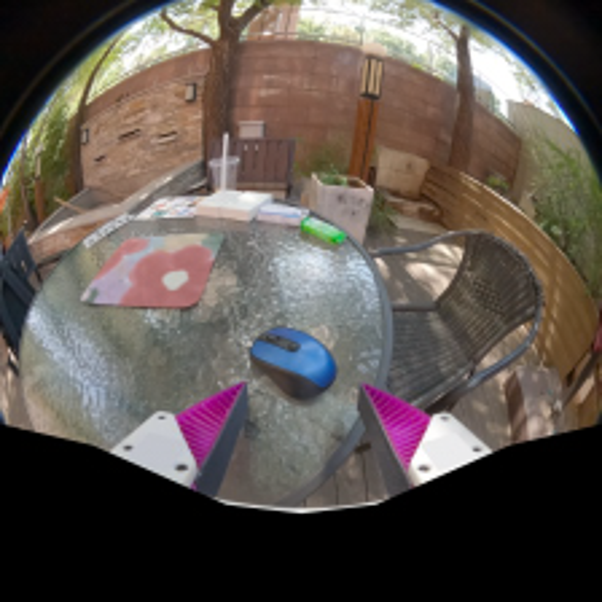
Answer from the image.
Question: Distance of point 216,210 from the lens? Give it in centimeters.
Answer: 48.7 cm

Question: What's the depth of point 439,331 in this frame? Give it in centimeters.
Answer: 78.2 cm

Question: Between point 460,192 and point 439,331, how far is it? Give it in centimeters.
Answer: 250.0 cm

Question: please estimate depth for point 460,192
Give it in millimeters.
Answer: 2180 mm

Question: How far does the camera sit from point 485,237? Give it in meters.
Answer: 0.630 m

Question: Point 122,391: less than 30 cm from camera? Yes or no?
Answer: Yes

